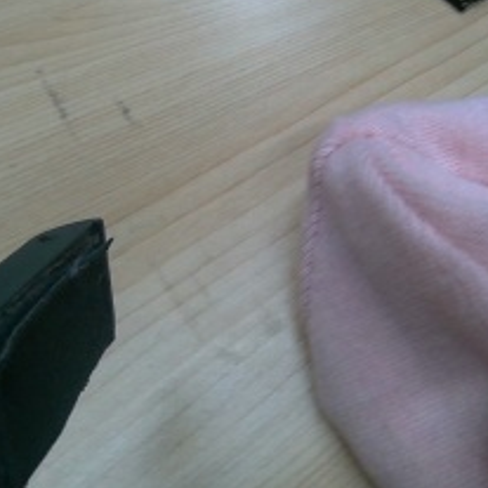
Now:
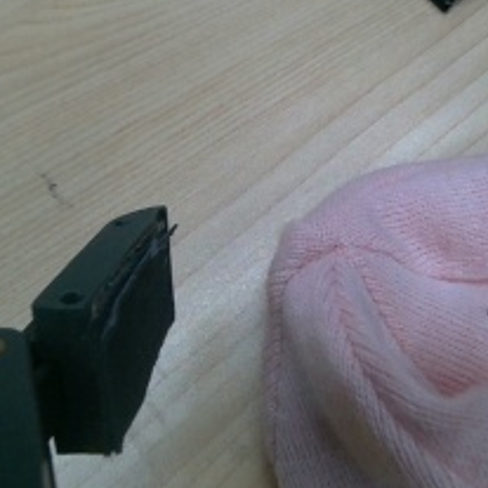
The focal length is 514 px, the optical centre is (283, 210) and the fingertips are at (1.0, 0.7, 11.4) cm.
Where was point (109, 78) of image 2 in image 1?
[179, 39]
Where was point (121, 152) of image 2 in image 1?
[185, 90]
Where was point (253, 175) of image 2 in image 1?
[296, 116]
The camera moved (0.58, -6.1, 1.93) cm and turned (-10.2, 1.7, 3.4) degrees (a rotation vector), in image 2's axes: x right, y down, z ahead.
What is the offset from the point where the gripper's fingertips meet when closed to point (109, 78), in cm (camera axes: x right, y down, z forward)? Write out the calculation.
Same point in image 1: (179, 39)
Lens distortion: small
Without the rotation = (179, 39) rotated by (10.2, -1.7, -3.4) degrees = (140, -64)
Shift in y = -64 - 78 = -142 px
Pixels from centre = -64 - 210 = -274 px
Depth = (focal length * move down - pixels from centre * move ahead) / shift = (514 * (-6.1) - (-274) * 1.93) / (-142) = (-3135.4 - (-528.82)) / (-142) = -2606.58 / (-142) = 18.4 cm
Right of the camera = (x - centre x) * depth / focal length = (109 - 283) * 18.4 / 514 = -6.2 cm
Down from the camera = (y - centre y) * depth / focal length = (78 - 210) * 18.4 / 514 = -4.7 cm
From the fingertips = (right, down, depth) - fingertips = (-6.2, -4.7, 18.4) - (1.0, 0.7, 11.4) = (-7.2, -5.4, 7.0) cm
If I closed now, would that point be between the fingertips? no
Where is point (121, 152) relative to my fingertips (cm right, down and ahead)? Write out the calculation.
Same point in image 1: (185, 90)
Lens distortion: small
Without the rotation = (185, 90) rotated by (10.2, -1.7, -3.4) degrees = (152, -6)
Shift in y = -6 - 152 = -158 px
Pixels from centre = -6 - 210 = -216 px
Depth = (focal length * move down - pixels from centre * move ahead) / shift = (514 * (-6.1) - (-216) * 1.93) / (-158) = (-3135.4 - (-416.88)) / (-158) = -2718.52 / (-158) = 17.2 cm
Right of the camera = (x - centre x) * depth / focal length = (121 - 283) * 17.2 / 514 = -5.4 cm
Down from the camera = (y - centre y) * depth / focal length = (152 - 210) * 17.2 / 514 = -1.9 cm
From the fingertips = (right, down, depth) - fingertips = (-5.4, -1.9, 17.2) - (1.0, 0.7, 11.4) = (-6.4, -2.6, 5.8) cm
If I closed now, would that point be between the fingertips? no
